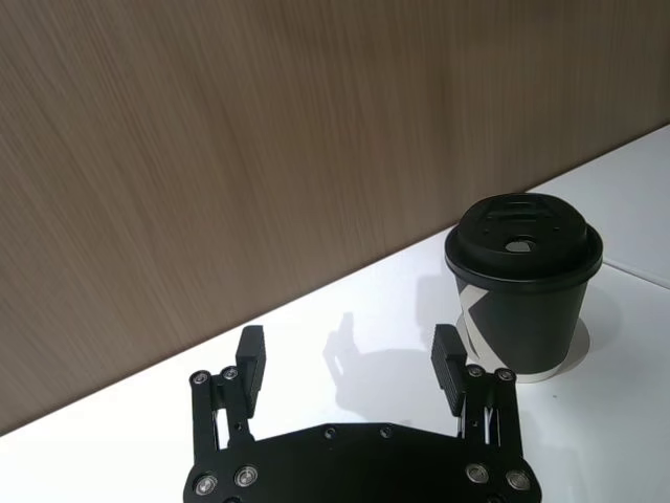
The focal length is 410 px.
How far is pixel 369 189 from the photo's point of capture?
0.419 meters

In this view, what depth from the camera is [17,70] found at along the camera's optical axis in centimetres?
26.3

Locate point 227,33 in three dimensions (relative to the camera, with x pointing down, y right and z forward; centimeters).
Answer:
(-16.6, -8.0, 30.9)

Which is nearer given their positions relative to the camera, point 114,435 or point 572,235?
point 572,235

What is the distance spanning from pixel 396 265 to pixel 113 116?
0.289m

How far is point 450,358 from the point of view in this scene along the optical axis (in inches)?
6.18

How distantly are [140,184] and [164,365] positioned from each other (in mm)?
166

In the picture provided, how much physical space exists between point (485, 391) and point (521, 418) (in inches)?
5.43

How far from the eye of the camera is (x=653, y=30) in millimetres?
519

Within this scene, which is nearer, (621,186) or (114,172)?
(114,172)

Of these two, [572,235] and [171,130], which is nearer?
[572,235]

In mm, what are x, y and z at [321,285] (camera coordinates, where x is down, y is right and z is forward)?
(33, -13, 436)

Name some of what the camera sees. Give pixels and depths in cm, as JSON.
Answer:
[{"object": "cup", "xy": [522, 304], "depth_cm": 23.0}]

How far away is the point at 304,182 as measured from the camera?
38.4cm

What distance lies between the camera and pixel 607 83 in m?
0.520

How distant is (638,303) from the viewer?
32.0 cm

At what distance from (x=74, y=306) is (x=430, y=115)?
37.0 cm

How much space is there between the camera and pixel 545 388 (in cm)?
27.1
